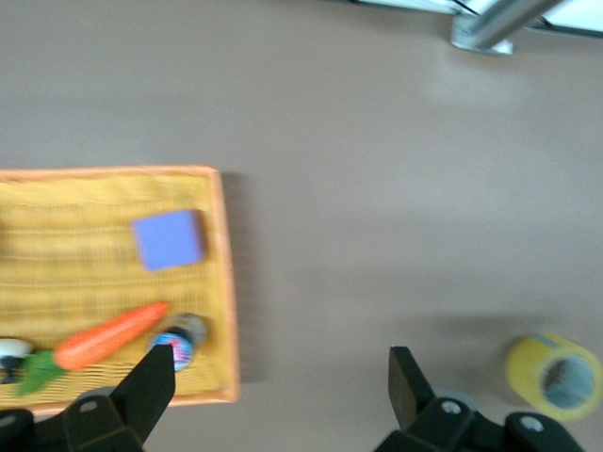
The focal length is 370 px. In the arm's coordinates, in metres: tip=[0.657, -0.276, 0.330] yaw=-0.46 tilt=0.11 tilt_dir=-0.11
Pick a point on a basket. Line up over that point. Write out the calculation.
Basket: pixel (72, 272)
Going straight down, the gripper lands at: (271, 264)
Offset right in the image ≈ -0.258 m
Offset up in the image ≈ -0.004 m
Image right, in the arm's axes = (cos(yaw), sin(yaw)) = (cos(-0.46), sin(-0.46)) = (0.896, -0.444)
Image up, in the arm's axes = (-sin(yaw), cos(yaw)) = (0.444, 0.896)
Move = offset right · image right + offset up · image up = -0.258 · (0.896, -0.444) + (-0.004) · (0.444, 0.896) = (-0.233, 0.111) m
New position = tip + move = (0.657, -0.276) + (-0.233, 0.111) = (0.424, -0.165) m
Length of the move = √((-0.233)² + 0.111²) = 0.258 m
Already lined up (within 0.02 m)? 0.258 ≥ 0.02, so no
